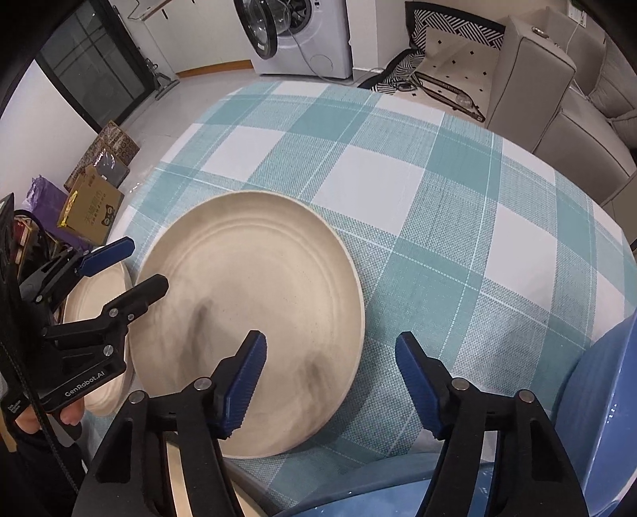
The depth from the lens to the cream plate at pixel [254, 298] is 7.0 inches.
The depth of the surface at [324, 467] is 5.3 inches.
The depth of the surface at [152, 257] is 6.9 inches.
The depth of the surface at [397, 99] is 8.9 inches.
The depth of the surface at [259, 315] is 6.9 inches.
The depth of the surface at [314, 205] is 7.7 inches.
